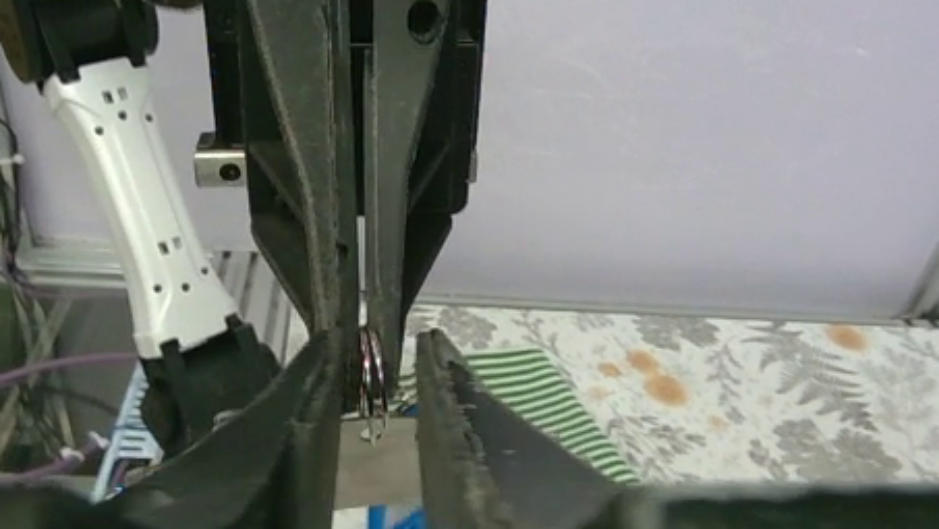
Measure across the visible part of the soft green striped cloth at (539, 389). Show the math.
Actual size ~ 14.9 cm
Endpoints: (491, 351), (623, 456)
Size in the image = sqrt((623 - 491)**2 + (456 - 351)**2) = 169 px
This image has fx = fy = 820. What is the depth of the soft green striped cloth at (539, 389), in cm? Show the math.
Distance = focal length * actual size / size in the image = 820 * 14.9 / 169 = 72.3 cm
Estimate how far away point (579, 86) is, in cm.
78.5
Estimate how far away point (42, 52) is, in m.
0.50
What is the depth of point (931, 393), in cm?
78.3
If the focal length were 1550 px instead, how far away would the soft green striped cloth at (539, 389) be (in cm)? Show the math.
Distance = focal length * actual size / size in the image = 1550 * 14.9 / 169 = 136.7 cm
